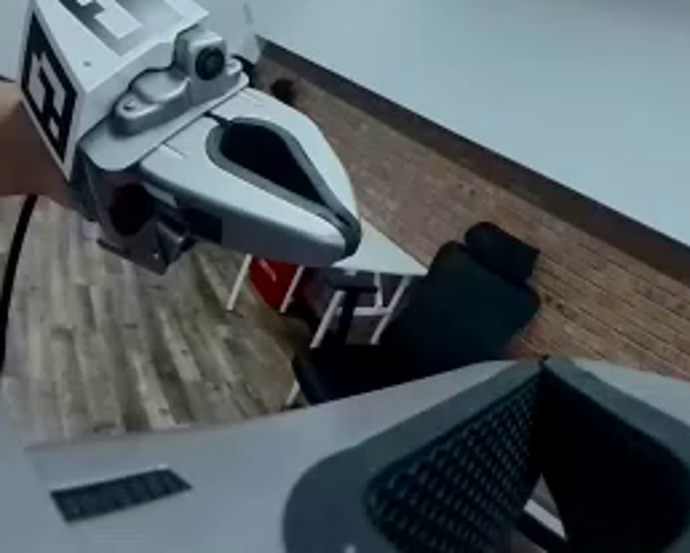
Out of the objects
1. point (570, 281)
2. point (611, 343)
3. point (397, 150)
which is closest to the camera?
point (611, 343)

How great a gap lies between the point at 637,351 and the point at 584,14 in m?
1.536

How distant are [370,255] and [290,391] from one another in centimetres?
76.4

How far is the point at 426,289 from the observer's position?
70.90 inches

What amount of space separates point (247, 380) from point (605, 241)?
5.648 ft

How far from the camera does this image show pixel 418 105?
205.8 cm

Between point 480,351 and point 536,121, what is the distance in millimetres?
1008

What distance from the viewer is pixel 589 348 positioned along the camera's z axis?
1.453 m

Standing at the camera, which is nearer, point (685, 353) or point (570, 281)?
point (685, 353)

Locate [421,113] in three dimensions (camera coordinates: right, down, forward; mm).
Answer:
(356, -846, 2034)

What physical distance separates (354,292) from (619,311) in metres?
1.039

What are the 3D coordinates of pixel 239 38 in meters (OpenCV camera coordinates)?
(-1.197, -2.194, 3.820)

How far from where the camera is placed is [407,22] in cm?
220.7

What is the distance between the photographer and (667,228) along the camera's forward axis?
3.650 ft

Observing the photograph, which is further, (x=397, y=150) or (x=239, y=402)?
(x=397, y=150)

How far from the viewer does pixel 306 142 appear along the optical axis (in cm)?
22.9

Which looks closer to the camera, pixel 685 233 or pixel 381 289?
pixel 685 233

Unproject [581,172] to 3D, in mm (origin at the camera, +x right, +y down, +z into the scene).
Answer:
(897, -384, 1364)

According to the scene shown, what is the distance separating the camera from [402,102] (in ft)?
7.057

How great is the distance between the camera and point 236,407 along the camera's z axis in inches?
74.81

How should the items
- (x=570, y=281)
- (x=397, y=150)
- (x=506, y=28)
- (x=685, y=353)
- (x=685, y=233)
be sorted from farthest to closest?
(x=397, y=150), (x=506, y=28), (x=570, y=281), (x=685, y=353), (x=685, y=233)

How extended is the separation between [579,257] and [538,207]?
0.303m

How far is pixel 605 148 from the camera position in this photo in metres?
1.286
